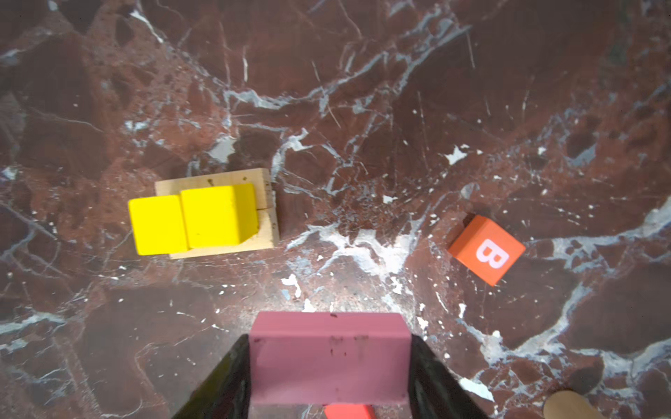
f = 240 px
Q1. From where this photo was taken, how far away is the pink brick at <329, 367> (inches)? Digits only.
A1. 3.5

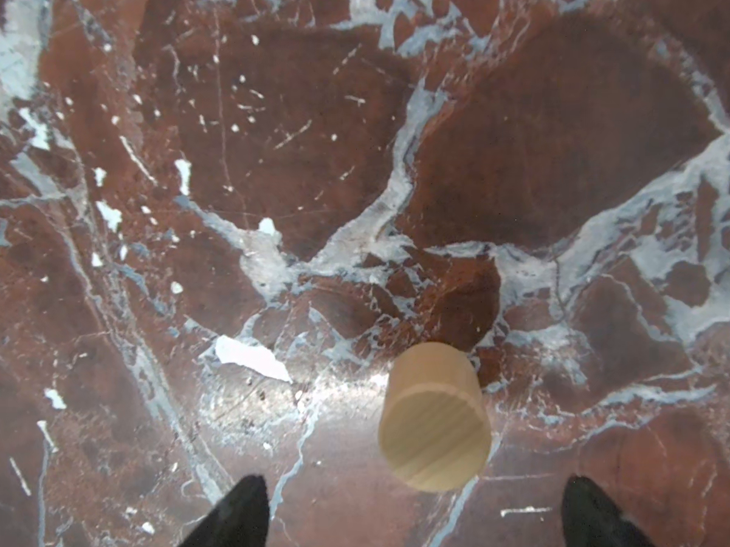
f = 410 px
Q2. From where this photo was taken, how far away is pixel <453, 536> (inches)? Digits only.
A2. 5.8

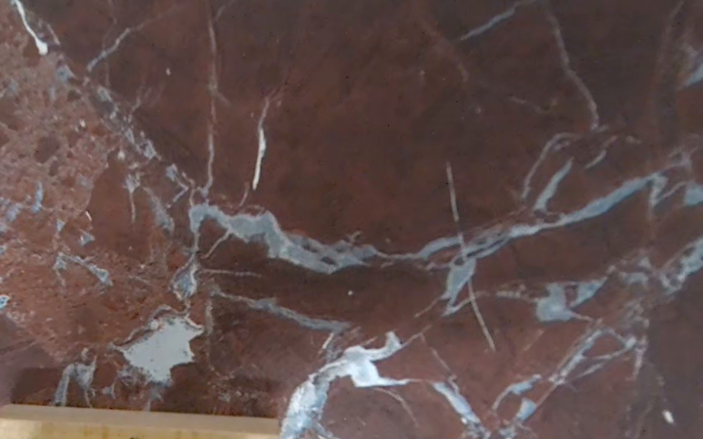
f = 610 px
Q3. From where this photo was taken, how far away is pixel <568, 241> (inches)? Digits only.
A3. 6.7

